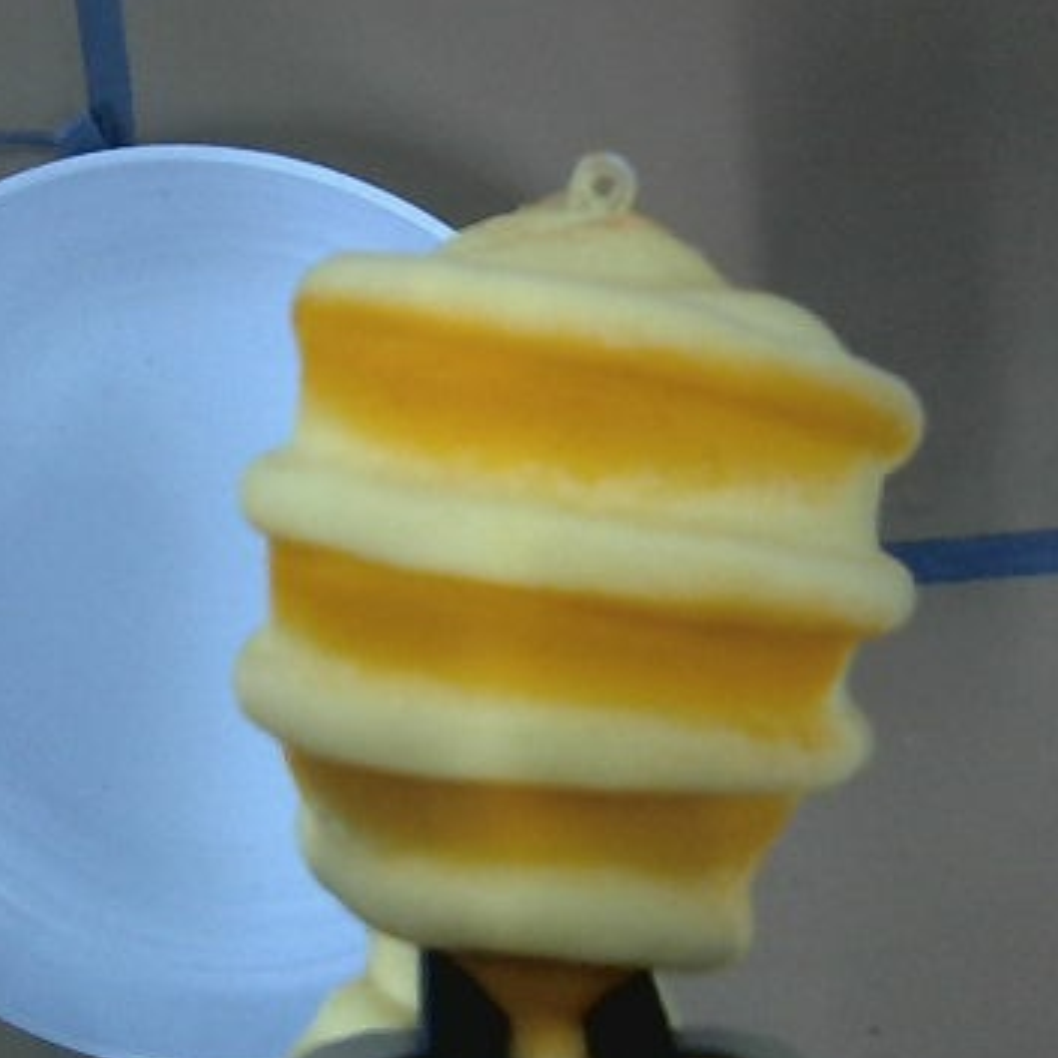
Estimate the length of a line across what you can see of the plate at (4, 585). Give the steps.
Physical size ~ 19.3 cm
Opposite edges: (18, 1025), (119, 150)
Size in the image = sqrt((119 - 18)**2 + (1025 - 150)**2) = 881 px
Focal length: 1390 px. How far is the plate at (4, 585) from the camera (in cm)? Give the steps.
Depth = focal length * physical size / size in the image = 1390 * 19.3 / 881 = 30.5 cm
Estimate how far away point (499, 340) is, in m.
0.11
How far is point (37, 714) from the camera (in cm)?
32.7
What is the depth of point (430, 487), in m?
0.11
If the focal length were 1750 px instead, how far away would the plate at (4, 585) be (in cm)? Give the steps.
Depth = focal length * physical size / size in the image = 1750 * 19.3 / 881 = 38.3 cm
